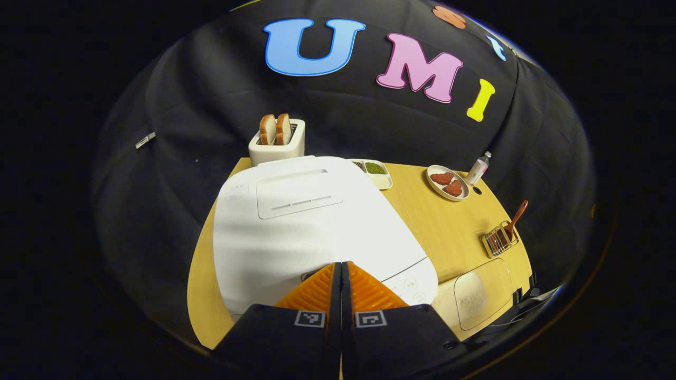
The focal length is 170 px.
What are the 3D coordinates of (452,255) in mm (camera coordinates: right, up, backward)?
(312, -193, -361)

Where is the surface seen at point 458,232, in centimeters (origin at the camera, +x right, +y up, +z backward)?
(37.5, -13.7, -42.5)

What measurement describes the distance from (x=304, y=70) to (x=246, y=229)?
52.4 cm

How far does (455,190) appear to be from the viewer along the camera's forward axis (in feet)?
1.844

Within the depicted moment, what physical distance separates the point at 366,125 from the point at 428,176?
12.76 inches

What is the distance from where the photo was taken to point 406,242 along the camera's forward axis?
0.574 feet

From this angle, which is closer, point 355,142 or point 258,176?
point 258,176

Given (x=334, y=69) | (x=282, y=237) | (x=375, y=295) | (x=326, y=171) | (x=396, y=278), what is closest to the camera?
(x=375, y=295)

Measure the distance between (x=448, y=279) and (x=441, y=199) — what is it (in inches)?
13.19

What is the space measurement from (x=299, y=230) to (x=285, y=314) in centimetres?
12.1

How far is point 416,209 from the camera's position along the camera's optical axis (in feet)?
1.599

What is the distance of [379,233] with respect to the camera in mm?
184

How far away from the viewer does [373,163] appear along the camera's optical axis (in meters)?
0.635

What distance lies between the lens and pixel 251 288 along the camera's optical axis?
0.401 feet

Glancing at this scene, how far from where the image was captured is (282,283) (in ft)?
0.435

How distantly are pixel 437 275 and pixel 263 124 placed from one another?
1.976ft

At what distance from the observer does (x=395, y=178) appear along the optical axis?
599 millimetres

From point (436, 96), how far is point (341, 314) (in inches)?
29.61

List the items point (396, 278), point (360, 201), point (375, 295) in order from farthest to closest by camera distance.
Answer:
1. point (360, 201)
2. point (396, 278)
3. point (375, 295)

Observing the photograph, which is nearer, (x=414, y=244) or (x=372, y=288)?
(x=372, y=288)

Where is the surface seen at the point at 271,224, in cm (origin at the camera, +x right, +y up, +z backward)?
(-8.0, -4.0, -18.3)

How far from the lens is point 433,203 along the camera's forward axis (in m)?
0.514
